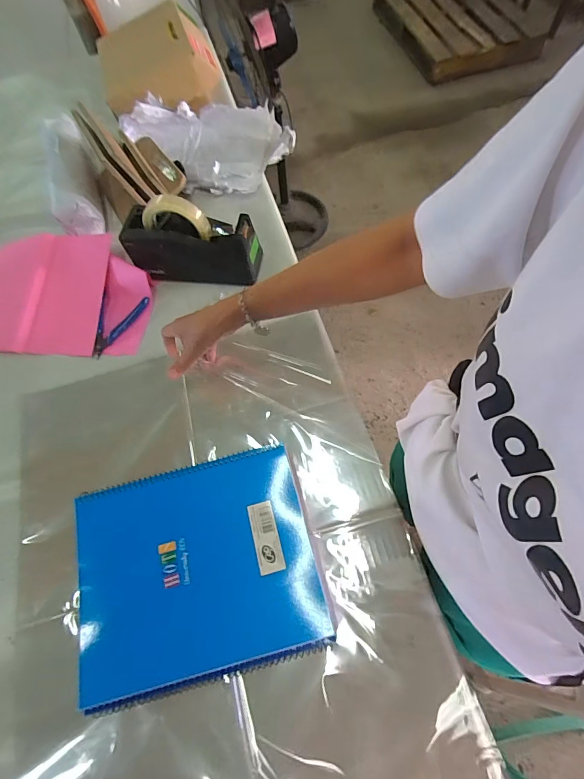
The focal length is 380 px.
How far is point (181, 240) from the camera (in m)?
0.56
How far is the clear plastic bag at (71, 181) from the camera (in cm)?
70.0
